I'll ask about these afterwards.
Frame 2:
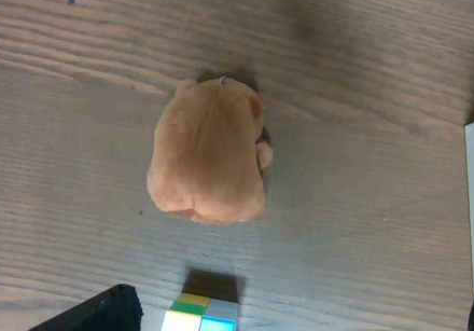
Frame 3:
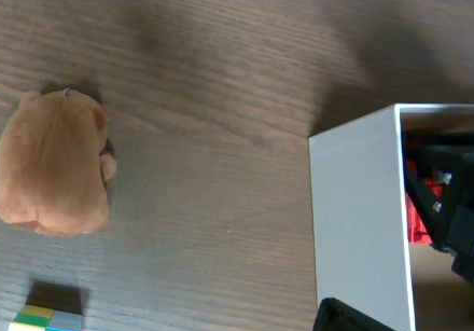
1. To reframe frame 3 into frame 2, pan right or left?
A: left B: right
A
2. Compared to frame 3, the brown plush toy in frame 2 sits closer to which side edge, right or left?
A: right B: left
A
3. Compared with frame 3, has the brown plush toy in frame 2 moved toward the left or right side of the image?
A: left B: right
B
